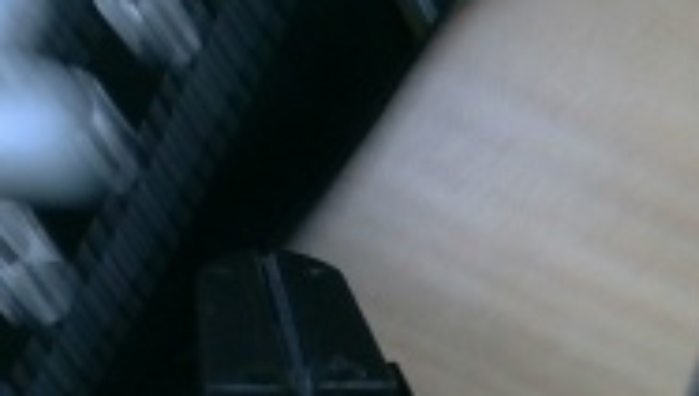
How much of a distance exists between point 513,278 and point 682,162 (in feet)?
0.142

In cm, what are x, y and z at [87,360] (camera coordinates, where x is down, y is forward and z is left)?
(2.5, 12.0, 4.0)

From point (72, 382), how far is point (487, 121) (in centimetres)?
9.6

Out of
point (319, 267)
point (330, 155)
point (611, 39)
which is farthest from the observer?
point (611, 39)

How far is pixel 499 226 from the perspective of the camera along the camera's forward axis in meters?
0.166

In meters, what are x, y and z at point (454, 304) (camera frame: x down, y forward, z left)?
(0.020, 0.159, -0.019)

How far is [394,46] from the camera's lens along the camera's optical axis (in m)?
0.157

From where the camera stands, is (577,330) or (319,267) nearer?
(319,267)

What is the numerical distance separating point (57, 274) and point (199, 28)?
0.044 meters

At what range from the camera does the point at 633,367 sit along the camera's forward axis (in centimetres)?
16.5

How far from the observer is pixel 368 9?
0.481 ft

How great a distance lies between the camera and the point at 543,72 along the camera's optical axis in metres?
0.176

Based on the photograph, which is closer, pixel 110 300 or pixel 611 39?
pixel 110 300

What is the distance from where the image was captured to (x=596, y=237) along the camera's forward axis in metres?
0.170

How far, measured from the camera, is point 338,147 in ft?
0.515

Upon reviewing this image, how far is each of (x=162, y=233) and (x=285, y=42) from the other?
0.040 meters

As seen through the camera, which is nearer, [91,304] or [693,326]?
[91,304]

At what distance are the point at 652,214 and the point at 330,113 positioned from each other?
0.069 meters

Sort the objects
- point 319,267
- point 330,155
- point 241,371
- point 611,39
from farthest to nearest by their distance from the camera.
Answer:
point 611,39, point 330,155, point 319,267, point 241,371

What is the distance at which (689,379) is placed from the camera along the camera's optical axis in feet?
0.548

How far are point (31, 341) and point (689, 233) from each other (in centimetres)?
12.8

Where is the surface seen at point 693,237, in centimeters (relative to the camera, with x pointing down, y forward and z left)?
(0.8, 17.5, -6.6)

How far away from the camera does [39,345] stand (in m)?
0.117
